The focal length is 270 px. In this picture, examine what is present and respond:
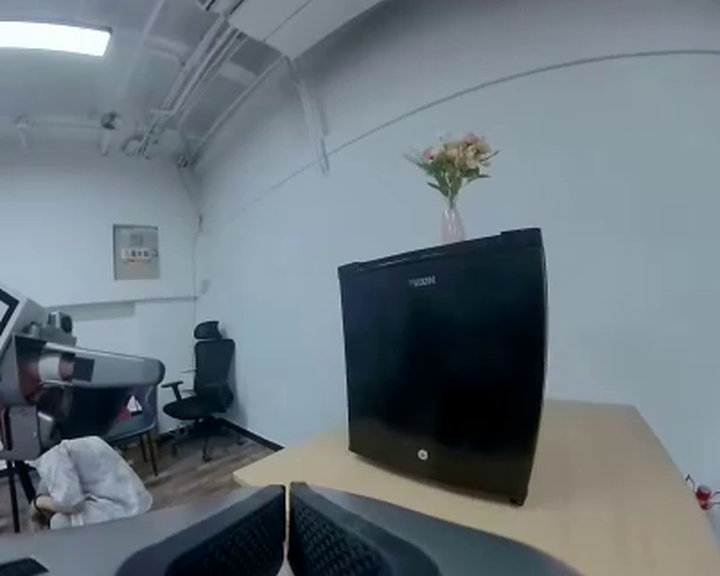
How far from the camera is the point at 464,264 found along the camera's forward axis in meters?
0.491

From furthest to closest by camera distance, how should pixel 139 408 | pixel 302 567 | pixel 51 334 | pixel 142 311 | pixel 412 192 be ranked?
pixel 142 311 > pixel 139 408 > pixel 412 192 > pixel 51 334 > pixel 302 567

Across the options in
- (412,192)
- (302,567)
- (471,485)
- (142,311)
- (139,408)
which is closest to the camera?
(302,567)

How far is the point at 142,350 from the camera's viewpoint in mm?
2010

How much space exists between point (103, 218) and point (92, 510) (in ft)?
8.293

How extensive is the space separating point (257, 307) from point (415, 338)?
1791mm

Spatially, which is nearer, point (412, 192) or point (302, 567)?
point (302, 567)

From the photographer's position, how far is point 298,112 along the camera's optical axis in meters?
1.856

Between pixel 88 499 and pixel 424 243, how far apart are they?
1.865m

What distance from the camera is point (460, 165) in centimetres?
64.8

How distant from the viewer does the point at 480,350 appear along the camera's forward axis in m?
0.466

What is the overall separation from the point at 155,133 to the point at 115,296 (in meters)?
1.646

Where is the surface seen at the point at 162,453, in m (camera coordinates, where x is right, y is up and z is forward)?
(-1.694, -1.410, 1.661)

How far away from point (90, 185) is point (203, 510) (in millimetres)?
3176

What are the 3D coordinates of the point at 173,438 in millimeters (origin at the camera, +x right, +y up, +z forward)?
(-1795, -1439, 1957)

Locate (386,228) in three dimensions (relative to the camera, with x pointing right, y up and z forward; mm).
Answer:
(144, 311, 1487)

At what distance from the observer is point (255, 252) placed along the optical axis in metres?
2.099

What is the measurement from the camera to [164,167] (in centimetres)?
244.3

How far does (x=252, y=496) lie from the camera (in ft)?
0.238

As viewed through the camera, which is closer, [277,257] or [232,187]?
[277,257]

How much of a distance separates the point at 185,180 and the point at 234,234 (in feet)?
3.803

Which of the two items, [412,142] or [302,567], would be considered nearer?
[302,567]

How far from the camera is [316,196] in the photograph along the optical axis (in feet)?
5.769
